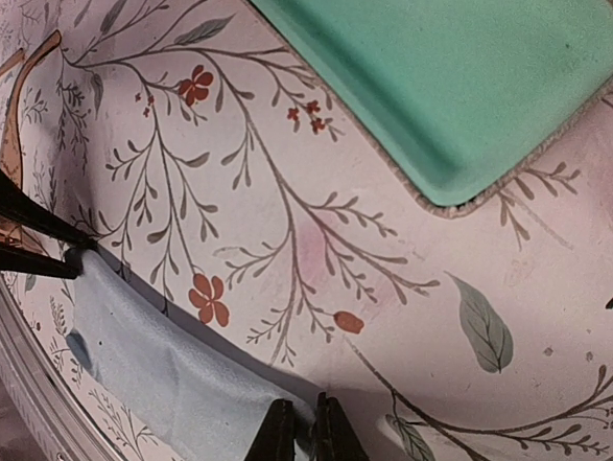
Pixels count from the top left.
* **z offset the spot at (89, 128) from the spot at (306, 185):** 5.0 cm
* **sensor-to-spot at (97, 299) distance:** 14.0 cm
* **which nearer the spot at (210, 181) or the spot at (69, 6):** the spot at (210, 181)
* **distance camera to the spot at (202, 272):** 11.3 cm
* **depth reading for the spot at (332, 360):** 9.4 cm
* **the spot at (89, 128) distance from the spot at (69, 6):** 11.5 cm
